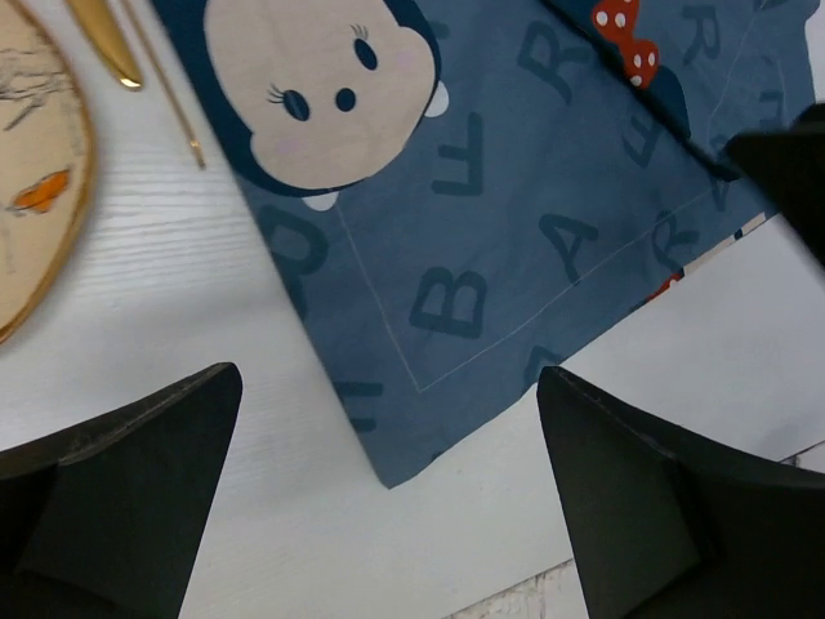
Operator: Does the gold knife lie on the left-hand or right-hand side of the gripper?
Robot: left
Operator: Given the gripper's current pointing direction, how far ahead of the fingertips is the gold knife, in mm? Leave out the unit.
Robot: 173
